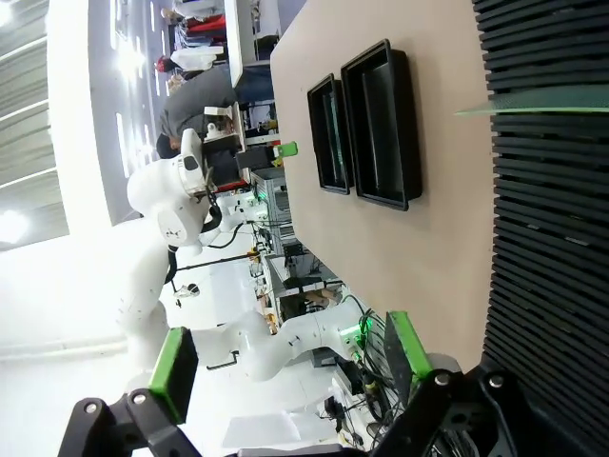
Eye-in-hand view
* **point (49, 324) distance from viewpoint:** 381 cm.
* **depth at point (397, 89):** 33 cm.
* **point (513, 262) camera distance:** 23 cm.
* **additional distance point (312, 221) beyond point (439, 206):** 52 cm.
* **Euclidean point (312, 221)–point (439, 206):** 54 cm.
